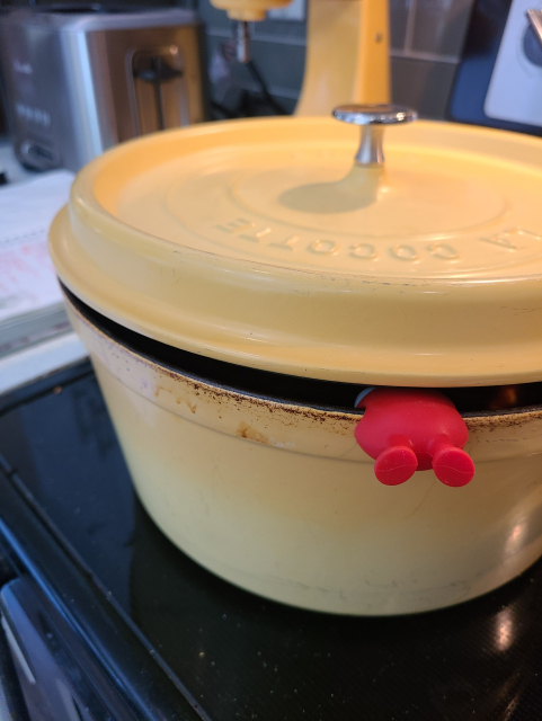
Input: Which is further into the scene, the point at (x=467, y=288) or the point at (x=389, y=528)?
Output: the point at (x=389, y=528)
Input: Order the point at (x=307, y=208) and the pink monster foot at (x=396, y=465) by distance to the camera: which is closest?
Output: the pink monster foot at (x=396, y=465)
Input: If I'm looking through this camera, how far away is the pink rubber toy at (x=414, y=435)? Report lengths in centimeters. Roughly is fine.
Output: approx. 28cm
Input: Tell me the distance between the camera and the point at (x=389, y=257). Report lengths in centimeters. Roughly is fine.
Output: approx. 36cm
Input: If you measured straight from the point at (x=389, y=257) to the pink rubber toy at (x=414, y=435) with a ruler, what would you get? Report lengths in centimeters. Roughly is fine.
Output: approx. 11cm
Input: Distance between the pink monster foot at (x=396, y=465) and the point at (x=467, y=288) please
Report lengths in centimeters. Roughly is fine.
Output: approx. 8cm
